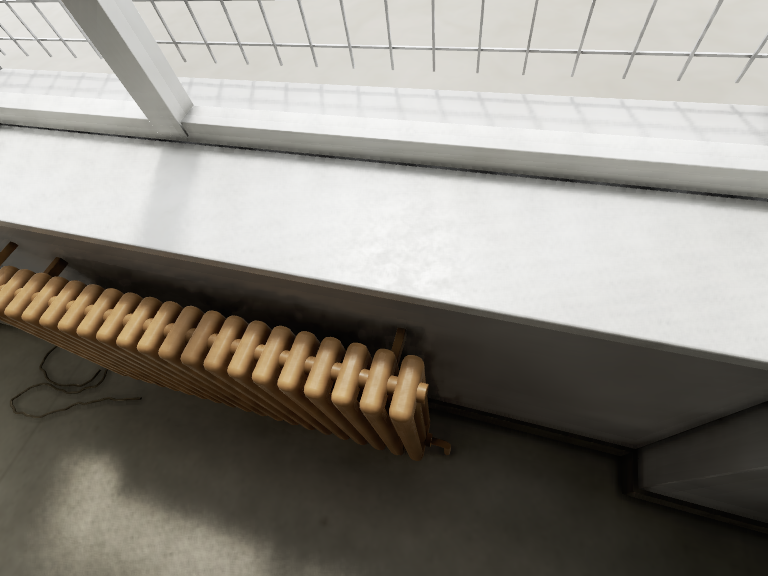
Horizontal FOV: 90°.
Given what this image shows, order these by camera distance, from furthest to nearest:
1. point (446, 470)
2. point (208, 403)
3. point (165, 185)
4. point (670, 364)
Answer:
point (208, 403)
point (446, 470)
point (165, 185)
point (670, 364)

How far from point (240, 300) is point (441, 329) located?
539 mm

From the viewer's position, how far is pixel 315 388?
76.6 cm

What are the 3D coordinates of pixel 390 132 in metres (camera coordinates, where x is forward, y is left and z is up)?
(0.813, -0.014, 0.327)

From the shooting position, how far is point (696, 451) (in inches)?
34.80

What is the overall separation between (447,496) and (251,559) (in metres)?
0.65

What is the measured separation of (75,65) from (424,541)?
4145 mm

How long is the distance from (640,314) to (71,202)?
47.75 inches

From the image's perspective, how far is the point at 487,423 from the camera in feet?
4.40

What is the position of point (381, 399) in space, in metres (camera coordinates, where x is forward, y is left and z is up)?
(0.746, 0.005, -0.215)

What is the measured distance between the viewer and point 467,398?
1.21 metres

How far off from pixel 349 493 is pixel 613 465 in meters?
0.85

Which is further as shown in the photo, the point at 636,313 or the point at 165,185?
the point at 165,185

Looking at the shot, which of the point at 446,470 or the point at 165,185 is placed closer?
the point at 165,185

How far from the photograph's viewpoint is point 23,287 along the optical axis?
1006 mm

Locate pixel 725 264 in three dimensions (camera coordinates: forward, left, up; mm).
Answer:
(631, -557, 38)

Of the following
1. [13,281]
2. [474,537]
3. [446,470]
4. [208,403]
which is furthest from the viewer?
[208,403]

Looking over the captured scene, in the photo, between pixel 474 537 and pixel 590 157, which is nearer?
pixel 590 157

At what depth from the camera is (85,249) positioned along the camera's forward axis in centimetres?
101.3

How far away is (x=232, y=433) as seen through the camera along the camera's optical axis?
1435 mm

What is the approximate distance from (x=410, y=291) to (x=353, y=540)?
3.157ft

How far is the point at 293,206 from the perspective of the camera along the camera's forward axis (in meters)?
0.82

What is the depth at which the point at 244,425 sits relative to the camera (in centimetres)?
144.5
